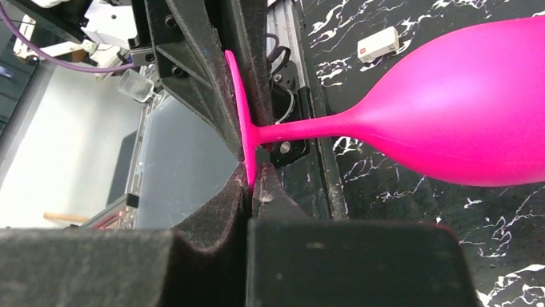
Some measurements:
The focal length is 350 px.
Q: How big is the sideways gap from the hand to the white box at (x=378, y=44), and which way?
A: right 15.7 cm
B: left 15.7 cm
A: A
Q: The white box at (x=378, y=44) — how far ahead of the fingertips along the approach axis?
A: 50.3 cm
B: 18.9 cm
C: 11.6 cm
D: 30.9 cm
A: D
